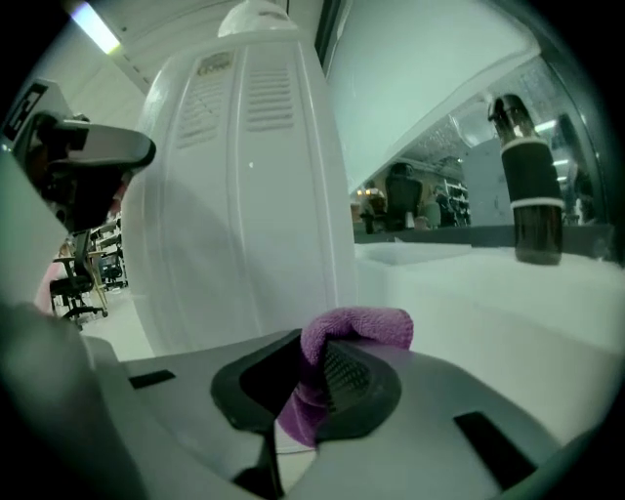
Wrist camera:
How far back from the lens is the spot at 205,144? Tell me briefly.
Estimated at 109 mm.

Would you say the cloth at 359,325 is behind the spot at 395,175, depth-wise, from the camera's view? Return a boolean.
False

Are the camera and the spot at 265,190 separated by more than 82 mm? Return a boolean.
True

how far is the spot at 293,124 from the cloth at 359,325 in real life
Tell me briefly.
Best guess: 188 mm.

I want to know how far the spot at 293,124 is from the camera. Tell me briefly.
Approximately 121 mm.

